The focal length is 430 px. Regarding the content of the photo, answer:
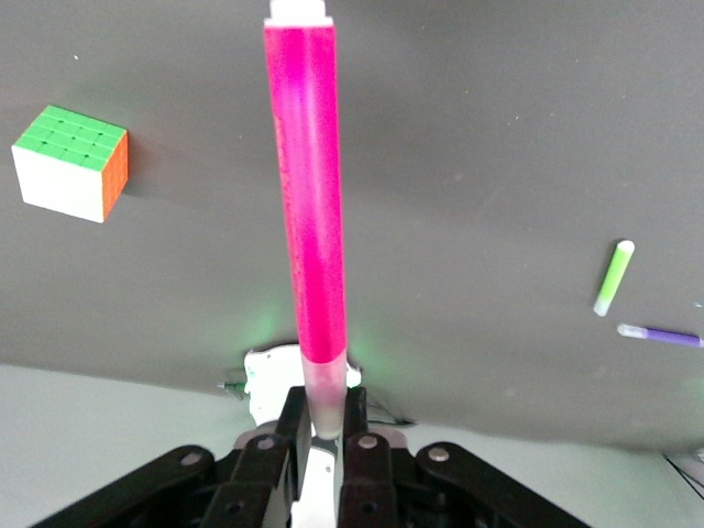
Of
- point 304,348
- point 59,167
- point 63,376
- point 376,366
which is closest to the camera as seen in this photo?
point 304,348

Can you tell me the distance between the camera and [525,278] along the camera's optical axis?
20.04 inches

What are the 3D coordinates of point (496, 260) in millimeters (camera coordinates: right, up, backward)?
(161, 10, -485)

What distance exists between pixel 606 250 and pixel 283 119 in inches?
19.18

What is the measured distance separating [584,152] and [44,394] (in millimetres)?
877

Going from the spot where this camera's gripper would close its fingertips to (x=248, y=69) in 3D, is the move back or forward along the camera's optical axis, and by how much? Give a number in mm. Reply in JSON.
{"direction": "forward", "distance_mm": 158}

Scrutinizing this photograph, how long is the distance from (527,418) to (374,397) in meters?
0.328

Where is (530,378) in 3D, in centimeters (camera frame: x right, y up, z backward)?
(29.8, -18.7, -72.0)

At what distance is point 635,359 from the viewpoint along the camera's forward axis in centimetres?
65.9

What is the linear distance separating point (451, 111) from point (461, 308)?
28.9cm

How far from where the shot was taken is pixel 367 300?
0.554m

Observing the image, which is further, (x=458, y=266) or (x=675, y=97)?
(x=458, y=266)

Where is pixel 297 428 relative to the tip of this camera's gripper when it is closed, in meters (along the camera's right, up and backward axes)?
(-0.008, 0.013, 0.033)

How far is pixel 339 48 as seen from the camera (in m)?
0.309

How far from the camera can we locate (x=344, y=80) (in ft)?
1.075

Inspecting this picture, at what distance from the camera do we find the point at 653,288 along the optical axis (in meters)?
0.519

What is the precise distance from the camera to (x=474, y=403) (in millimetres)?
806

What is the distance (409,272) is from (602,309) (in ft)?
0.847

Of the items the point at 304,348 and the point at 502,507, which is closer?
the point at 502,507

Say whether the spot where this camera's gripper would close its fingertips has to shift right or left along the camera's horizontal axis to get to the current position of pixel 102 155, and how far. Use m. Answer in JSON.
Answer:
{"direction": "left", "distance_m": 0.192}

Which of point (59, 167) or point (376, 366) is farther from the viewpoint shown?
point (376, 366)

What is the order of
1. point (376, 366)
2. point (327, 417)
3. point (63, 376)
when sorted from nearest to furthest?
point (327, 417), point (376, 366), point (63, 376)

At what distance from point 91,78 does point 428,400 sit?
0.705 meters

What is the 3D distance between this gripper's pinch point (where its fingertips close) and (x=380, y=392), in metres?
0.632

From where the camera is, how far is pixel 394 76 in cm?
32.4

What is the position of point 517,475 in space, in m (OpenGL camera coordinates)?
(0.354, -0.452, -0.923)

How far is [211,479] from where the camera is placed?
111 mm
